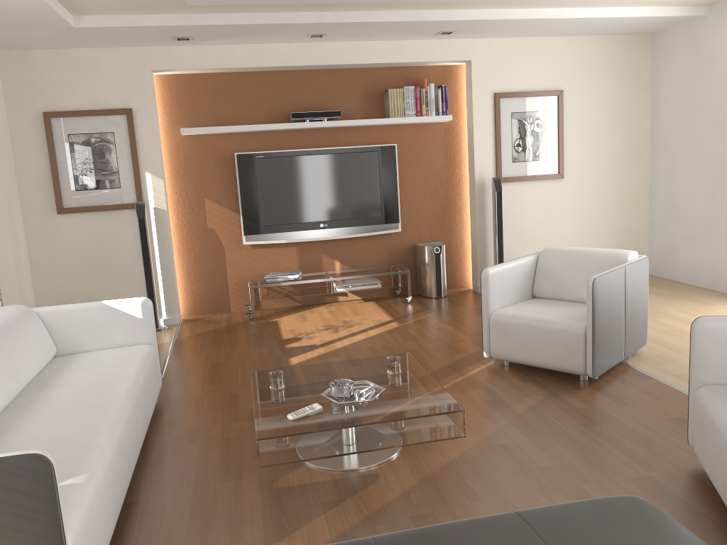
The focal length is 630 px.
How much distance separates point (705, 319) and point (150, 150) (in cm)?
471

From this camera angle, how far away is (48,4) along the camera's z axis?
4.05 metres

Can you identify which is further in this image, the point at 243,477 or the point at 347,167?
the point at 347,167

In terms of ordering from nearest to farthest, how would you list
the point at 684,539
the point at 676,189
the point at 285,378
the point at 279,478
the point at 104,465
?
the point at 684,539 < the point at 104,465 < the point at 279,478 < the point at 285,378 < the point at 676,189

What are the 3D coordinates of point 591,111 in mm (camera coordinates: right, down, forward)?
(2339, -1660, 6471)

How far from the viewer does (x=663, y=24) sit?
236 inches

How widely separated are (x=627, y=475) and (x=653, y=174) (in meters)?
4.81

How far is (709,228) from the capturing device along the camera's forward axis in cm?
594

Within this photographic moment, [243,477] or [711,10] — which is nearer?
[243,477]

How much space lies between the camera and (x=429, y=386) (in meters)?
3.04

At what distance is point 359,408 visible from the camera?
2.82 meters

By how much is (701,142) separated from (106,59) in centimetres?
549

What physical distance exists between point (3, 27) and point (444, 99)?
149 inches

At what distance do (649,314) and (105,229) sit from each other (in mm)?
4804

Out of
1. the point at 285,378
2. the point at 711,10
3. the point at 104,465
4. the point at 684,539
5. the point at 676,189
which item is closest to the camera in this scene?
the point at 684,539

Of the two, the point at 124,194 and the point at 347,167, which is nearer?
the point at 124,194

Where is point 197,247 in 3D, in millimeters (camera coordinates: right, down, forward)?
(-1615, -246, 6134)

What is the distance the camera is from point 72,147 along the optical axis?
553 centimetres

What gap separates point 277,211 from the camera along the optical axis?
20.2 ft

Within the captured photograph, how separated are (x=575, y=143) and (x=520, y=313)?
319 centimetres

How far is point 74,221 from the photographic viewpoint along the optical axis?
5.64 metres

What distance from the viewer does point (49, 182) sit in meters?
5.55

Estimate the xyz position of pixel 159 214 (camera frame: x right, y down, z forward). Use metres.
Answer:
(-1.87, -0.53, 5.77)
